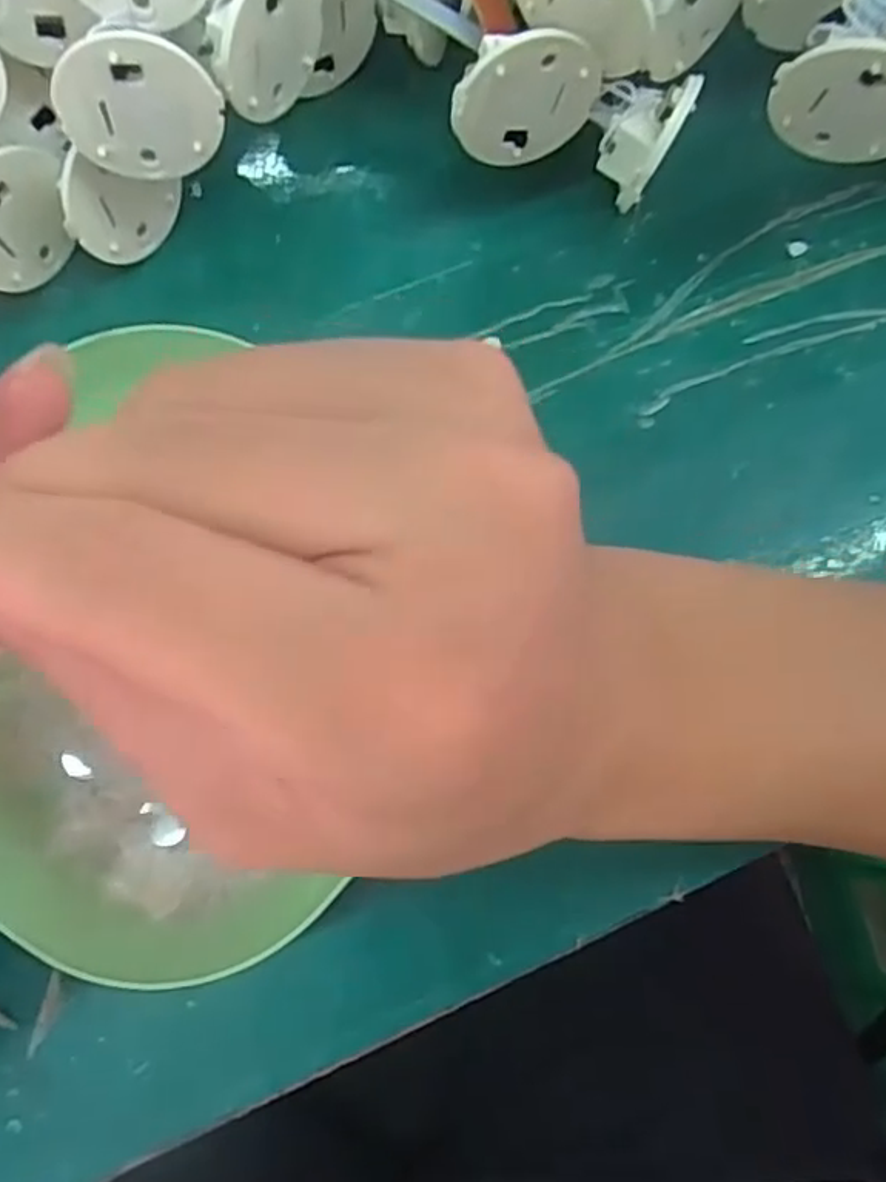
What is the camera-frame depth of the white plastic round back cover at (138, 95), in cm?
21.8
